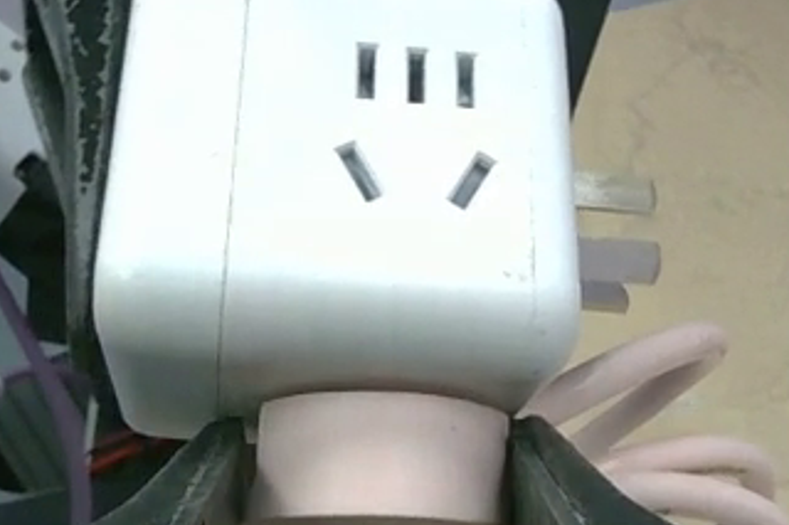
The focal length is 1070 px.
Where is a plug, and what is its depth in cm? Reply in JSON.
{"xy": [339, 183], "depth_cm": 12.9}
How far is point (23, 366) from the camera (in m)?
0.564
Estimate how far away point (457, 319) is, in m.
0.125
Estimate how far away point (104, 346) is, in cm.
12.6
